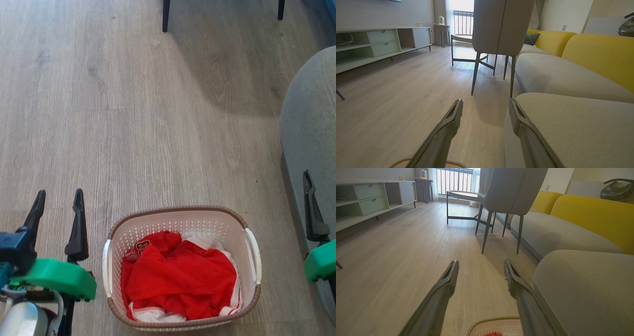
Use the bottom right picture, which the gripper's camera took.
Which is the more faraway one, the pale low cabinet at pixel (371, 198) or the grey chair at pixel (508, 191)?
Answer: The pale low cabinet is deeper.
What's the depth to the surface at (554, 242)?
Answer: That's 91.7 cm.
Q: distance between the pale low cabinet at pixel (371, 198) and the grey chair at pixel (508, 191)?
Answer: Somewhere around 153.3 cm.
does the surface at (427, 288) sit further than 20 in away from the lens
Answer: yes
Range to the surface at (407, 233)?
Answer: That's 133.5 cm.
